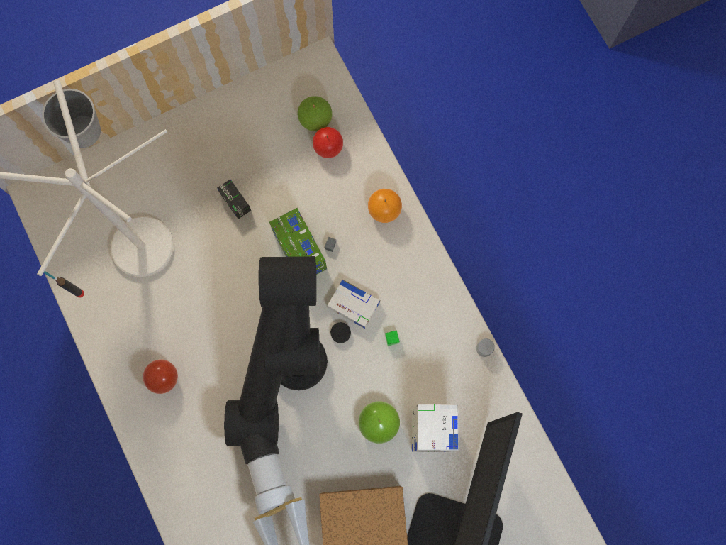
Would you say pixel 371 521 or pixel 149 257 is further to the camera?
pixel 149 257

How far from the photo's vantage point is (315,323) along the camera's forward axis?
1780 mm

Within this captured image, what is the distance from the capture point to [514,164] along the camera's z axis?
8.174ft

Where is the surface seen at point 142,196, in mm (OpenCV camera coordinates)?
(-457, -157, 1836)

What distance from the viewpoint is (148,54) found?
1.640 m

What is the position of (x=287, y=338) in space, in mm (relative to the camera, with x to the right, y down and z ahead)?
(-132, 115, 1547)

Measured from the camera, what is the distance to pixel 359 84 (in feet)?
8.343

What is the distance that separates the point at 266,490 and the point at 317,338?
11.78 inches

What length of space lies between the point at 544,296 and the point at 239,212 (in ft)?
3.220

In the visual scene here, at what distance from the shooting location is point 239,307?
178.7 centimetres

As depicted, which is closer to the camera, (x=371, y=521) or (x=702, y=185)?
(x=371, y=521)

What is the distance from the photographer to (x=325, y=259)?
1.809m

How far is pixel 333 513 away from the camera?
1.607 metres

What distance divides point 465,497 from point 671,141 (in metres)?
1.319

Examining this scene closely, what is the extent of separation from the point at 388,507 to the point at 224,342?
0.462 meters

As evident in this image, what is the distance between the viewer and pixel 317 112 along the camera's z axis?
5.933ft

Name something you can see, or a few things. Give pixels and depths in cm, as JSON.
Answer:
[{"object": "ball", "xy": [160, 376], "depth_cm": 169.1}, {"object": "cap", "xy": [340, 332], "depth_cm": 176.3}]

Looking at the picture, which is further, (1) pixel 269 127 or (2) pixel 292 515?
(1) pixel 269 127
